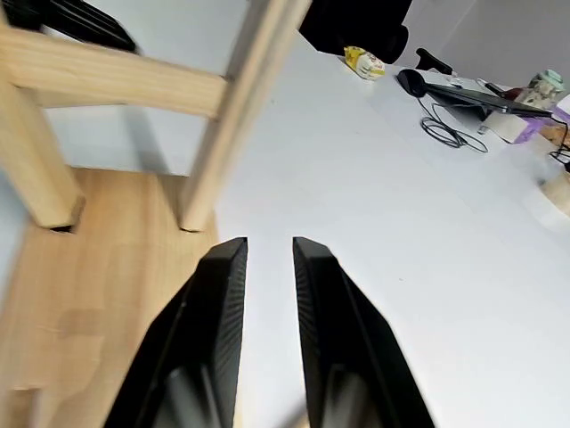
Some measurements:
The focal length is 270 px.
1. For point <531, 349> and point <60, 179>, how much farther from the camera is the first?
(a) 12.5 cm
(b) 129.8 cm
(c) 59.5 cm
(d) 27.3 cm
(a) 12.5 cm
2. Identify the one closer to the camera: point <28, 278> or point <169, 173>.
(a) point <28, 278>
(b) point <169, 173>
(a) point <28, 278>
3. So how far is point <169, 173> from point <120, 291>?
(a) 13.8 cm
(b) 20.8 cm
(a) 13.8 cm
